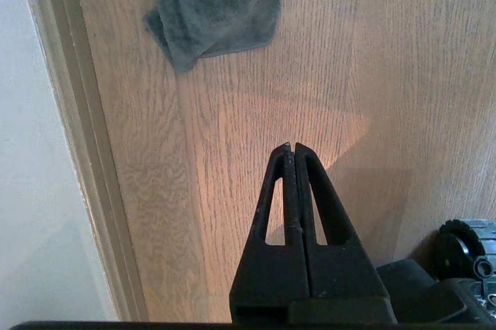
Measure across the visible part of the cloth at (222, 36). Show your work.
True size ≈ 16.7 cm
Edges: (153, 36), (273, 36)
Apparent size = 273 - 153 = 120 px
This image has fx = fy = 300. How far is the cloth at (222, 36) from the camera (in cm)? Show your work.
Depth = focal length · true size / apparent size = 300 · 16.7 / 120 = 41.8 cm
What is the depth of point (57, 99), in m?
0.374
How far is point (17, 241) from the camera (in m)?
0.330
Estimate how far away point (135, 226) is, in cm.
54.6
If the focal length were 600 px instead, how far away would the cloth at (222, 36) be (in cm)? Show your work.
Depth = focal length · true size / apparent size = 600 · 16.7 / 120 = 83.5 cm
